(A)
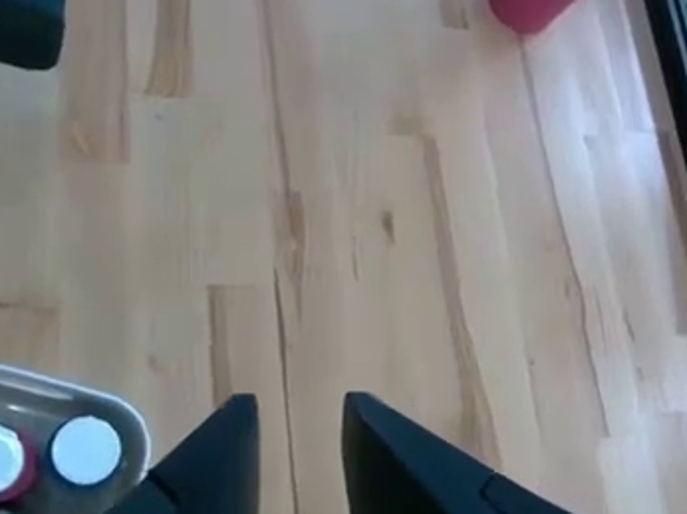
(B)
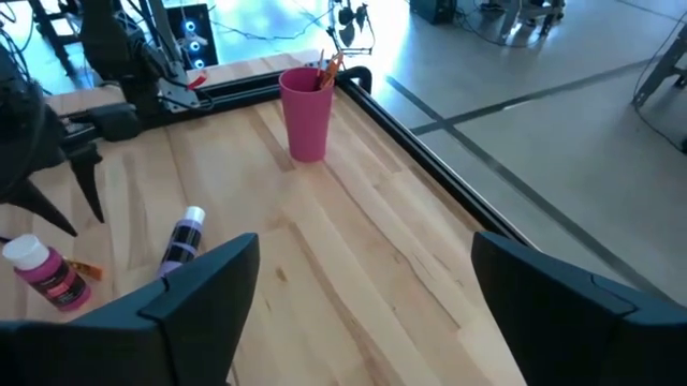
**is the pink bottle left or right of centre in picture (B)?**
left

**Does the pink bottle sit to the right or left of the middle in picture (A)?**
right

